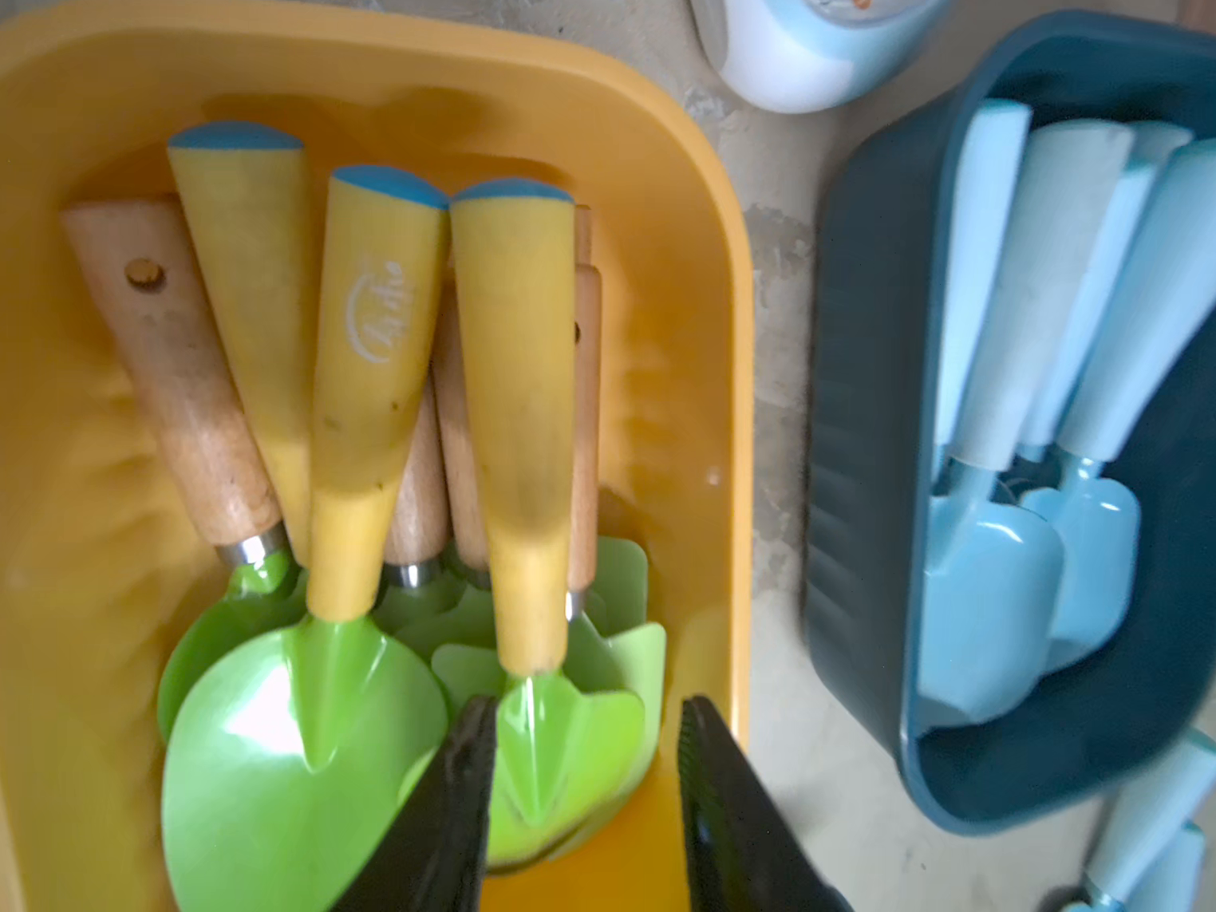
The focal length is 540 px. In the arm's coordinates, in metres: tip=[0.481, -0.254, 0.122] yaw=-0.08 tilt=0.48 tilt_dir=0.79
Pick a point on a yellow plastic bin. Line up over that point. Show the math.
Yellow plastic bin: pixel (69, 570)
Going straight down, the gripper lands at: (557, 631)
Error right in the picture ≈ -0.103 m
Error up in the picture ≈ 0.019 m
Picture right, in the arm's axes = (cos(yaw), sin(yaw)) = (cos(-0.08), sin(-0.08)) = (0.997, -0.080)
Picture up, in the arm's axes = (-sin(yaw), cos(yaw)) = (0.080, 0.997)
Move = error right · picture right + error up · picture up = -0.103 · (0.997, -0.080) + 0.019 · (0.080, 0.997) = (-0.101, 0.027) m
Goal = tip + move = (0.481, -0.254) + (-0.101, 0.027) = (0.380, -0.227) m
Length of the move = √((-0.101)² + 0.027²) = 0.105 m
Lined up already (within 0.02 m)? 0.105 ≥ 0.02, so no
